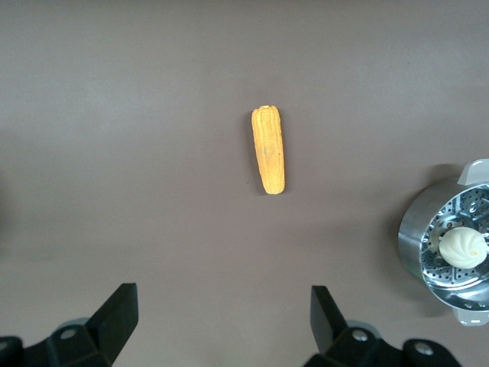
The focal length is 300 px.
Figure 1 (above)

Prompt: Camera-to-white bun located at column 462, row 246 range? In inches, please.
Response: 21.4 inches

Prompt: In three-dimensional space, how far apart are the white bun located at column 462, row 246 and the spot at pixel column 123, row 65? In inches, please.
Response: 27.7 inches

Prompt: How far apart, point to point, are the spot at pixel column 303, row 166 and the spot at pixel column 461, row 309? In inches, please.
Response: 15.2 inches

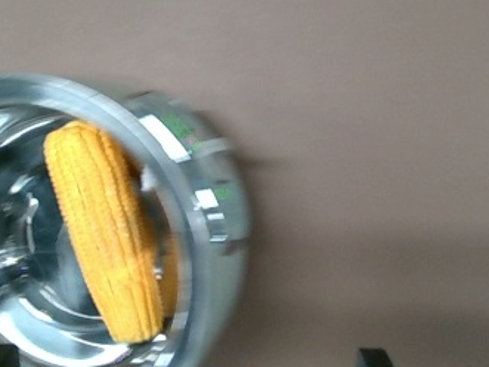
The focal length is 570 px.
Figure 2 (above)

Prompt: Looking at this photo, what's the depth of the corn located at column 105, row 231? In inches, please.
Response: 14.3 inches

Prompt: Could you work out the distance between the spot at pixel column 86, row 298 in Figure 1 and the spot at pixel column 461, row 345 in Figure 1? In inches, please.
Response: 31.4 inches

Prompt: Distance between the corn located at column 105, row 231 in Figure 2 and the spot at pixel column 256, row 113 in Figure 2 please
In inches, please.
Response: 6.1 inches

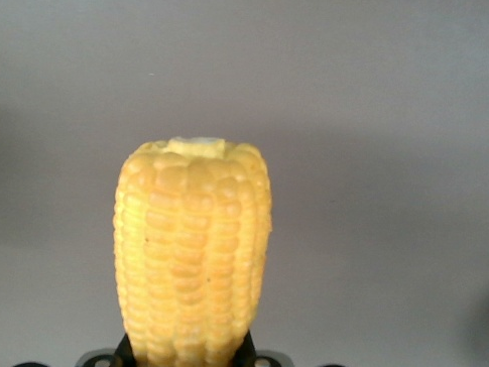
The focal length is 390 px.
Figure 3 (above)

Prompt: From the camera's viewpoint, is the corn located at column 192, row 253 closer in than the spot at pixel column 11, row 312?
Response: yes

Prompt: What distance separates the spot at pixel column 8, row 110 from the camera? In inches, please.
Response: 18.1 inches

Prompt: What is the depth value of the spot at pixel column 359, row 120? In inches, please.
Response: 19.3 inches

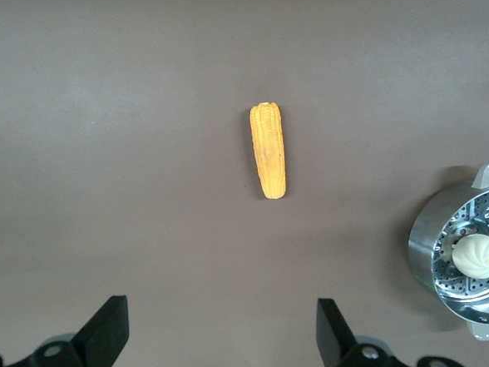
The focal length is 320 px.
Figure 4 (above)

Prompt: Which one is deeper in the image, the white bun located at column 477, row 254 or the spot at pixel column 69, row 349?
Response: the white bun located at column 477, row 254

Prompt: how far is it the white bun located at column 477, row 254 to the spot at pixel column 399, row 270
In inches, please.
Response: 5.1 inches

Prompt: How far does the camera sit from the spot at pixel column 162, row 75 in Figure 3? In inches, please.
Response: 18.1 inches

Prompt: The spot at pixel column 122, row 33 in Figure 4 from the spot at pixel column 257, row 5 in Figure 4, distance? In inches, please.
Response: 8.8 inches

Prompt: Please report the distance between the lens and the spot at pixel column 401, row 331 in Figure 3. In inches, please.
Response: 23.5 inches

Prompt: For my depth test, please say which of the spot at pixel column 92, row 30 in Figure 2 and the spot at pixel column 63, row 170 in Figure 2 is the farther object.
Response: the spot at pixel column 92, row 30 in Figure 2

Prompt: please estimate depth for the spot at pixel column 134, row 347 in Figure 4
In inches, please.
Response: 24.0 inches

